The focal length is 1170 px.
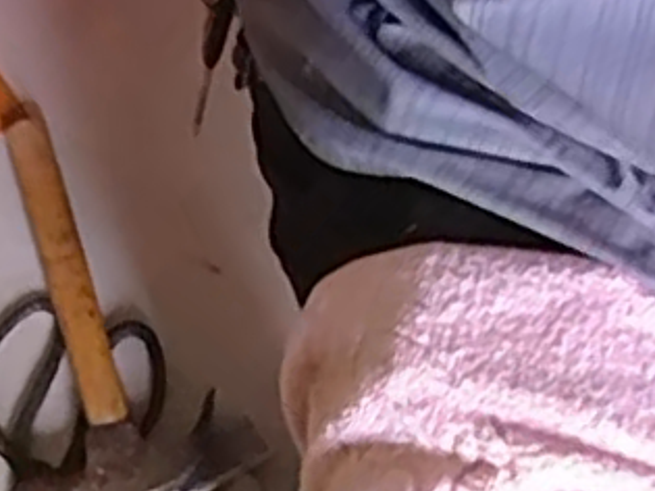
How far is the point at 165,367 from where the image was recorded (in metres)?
0.810

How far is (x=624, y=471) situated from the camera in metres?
0.337

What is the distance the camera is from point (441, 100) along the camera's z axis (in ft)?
1.282

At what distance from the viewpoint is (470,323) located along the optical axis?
0.354 metres

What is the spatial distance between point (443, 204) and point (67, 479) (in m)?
0.438

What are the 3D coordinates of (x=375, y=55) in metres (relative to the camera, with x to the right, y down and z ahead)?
(0.015, -0.063, 0.399)

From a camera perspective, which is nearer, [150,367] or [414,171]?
[414,171]

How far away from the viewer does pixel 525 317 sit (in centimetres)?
35.7

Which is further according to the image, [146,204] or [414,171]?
[146,204]

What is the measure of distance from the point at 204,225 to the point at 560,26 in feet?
1.876

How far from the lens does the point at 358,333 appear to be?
0.365 metres

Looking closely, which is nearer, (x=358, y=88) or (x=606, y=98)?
(x=606, y=98)

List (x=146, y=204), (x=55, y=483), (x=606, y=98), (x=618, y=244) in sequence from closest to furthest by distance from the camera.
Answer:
(x=606, y=98) < (x=618, y=244) < (x=55, y=483) < (x=146, y=204)

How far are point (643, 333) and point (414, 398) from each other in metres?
0.074

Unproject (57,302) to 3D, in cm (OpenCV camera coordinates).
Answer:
(-18.2, 3.8, 77.5)

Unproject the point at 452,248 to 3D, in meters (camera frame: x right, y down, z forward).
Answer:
(0.038, 0.001, 0.368)

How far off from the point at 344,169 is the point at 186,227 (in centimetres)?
48.0

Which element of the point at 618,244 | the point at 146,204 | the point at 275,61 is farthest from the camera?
the point at 146,204

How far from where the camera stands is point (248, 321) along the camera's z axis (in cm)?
84.3

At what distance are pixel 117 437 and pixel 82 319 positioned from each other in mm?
86

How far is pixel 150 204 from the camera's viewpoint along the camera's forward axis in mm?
874

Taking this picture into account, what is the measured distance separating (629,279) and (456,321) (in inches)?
2.25

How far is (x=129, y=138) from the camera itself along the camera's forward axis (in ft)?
2.981
